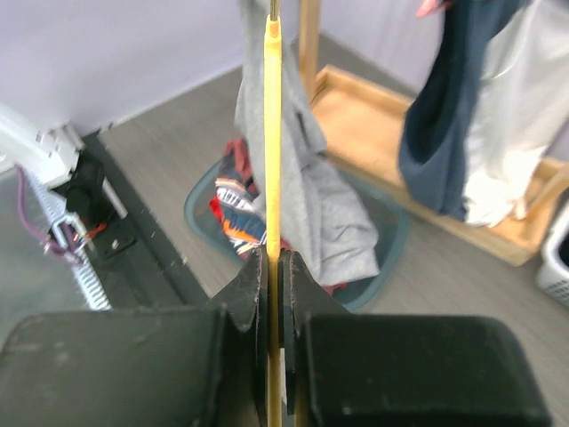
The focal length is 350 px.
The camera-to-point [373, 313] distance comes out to 564mm.
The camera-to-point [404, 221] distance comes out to 579mm.
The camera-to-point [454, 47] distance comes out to 368mm.
